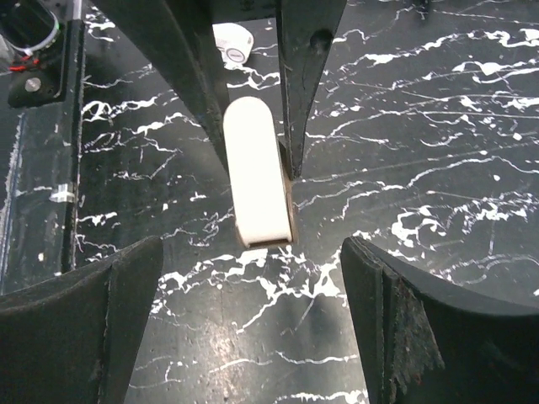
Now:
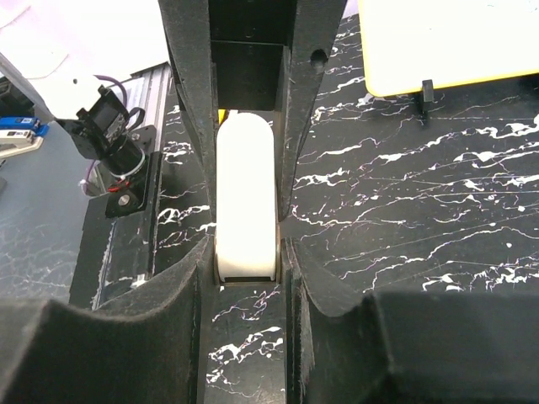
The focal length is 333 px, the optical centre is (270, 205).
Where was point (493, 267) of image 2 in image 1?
[475, 201]
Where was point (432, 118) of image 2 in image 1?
[436, 11]
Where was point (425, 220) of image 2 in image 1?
[410, 142]
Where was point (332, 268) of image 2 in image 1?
[298, 191]
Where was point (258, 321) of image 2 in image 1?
[208, 247]
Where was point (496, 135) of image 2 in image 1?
[507, 43]
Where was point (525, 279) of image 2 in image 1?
[506, 217]
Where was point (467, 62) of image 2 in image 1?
out of view
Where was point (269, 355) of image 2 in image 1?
[219, 286]
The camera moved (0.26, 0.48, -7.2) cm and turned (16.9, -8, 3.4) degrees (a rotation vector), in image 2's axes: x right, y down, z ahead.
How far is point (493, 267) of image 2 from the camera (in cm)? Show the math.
In image 1: (475, 201)
Lens distortion: small
Without the rotation = (475, 201) rotated by (-16.9, 8, -3.4) degrees = (558, 291)
Parallax in x = 558 - 493 = 65 px
Pixels from centre = 558 - 270 = 288 px
Depth = (focal length · move right - pixels from centre · move ahead) / parallax = (333 · 0.26 - 288 · (-7.2)) / 65 = (86.58 - (-2073.6)) / 65 = 2160.18 / 65 = 33.2 cm
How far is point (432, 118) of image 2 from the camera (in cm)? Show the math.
In image 1: (436, 11)
Lens distortion: small
Without the rotation = (436, 11) rotated by (-16.9, 8, -3.4) degrees = (465, 107)
Parallax in x = 465 - 432 = 33 px
Pixels from centre = 465 - 270 = 195 px
Depth = (focal length · move right - pixels from centre · move ahead) / parallax = (333 · 0.26 - 195 · (-7.2)) / 33 = (86.58 - (-1404)) / 33 = 1490.58 / 33 = 45.2 cm
